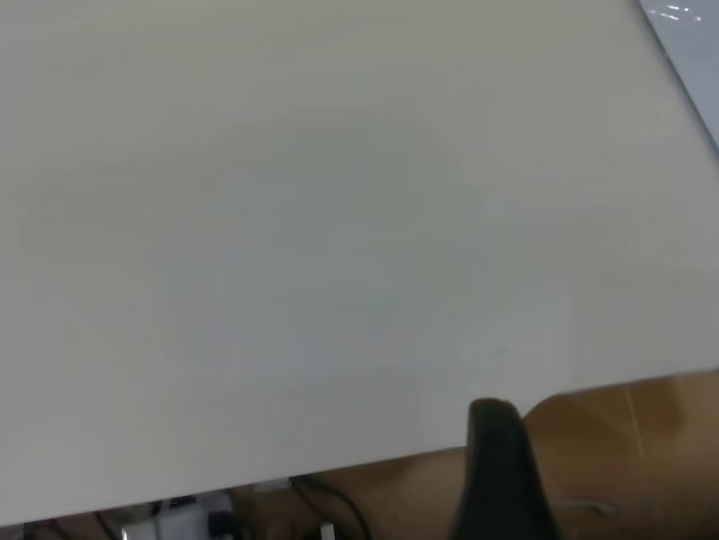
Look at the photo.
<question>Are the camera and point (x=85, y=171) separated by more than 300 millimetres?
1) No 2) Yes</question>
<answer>2</answer>
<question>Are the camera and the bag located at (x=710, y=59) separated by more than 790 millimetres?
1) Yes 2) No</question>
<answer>2</answer>
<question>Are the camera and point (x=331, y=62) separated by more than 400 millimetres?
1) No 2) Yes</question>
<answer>2</answer>
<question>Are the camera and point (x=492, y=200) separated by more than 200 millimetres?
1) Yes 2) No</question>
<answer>1</answer>
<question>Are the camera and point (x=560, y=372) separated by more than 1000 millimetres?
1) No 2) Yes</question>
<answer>1</answer>
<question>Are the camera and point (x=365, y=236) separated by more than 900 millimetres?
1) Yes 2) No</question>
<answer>2</answer>
